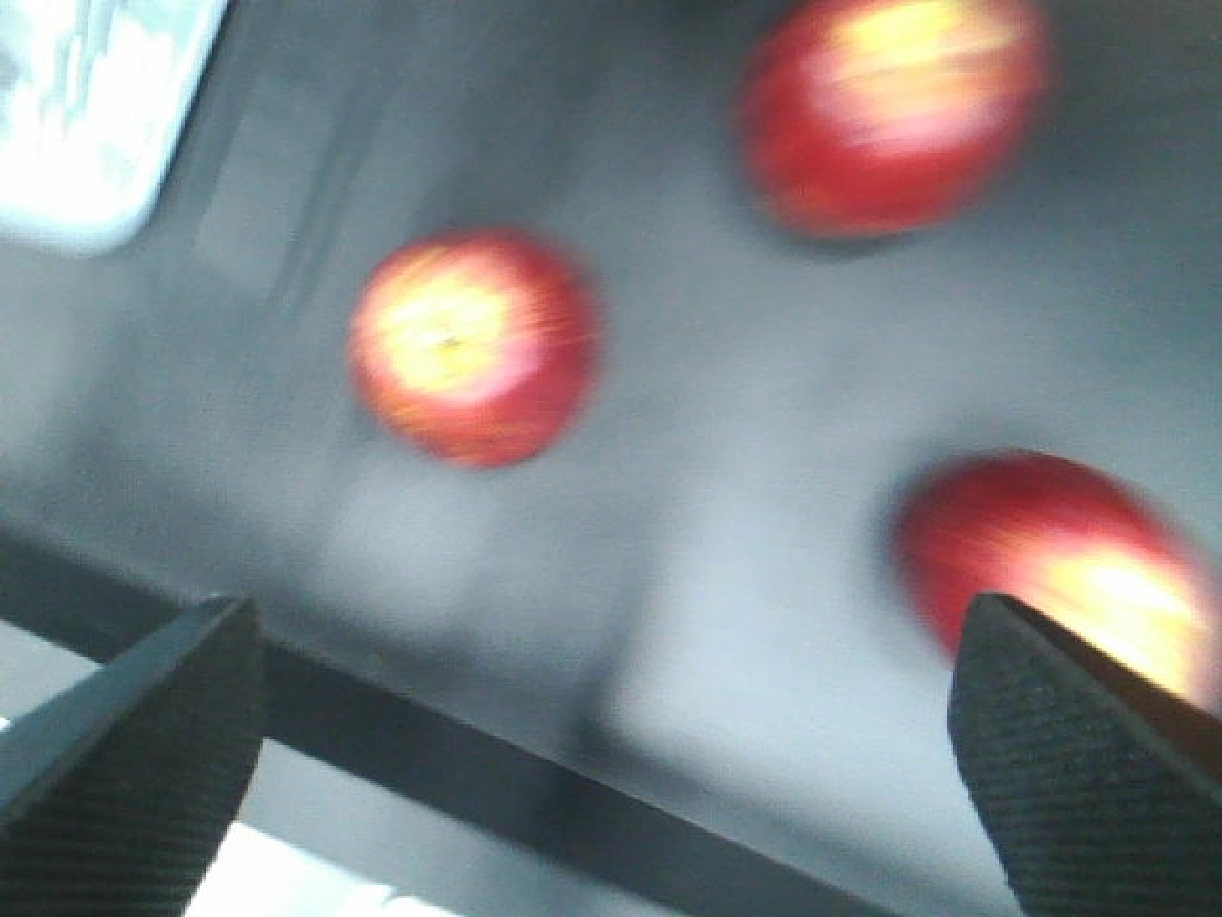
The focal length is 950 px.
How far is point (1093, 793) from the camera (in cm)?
9.2
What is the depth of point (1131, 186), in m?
0.314
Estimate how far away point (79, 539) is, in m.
0.307
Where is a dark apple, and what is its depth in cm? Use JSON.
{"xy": [472, 342], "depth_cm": 25.7}
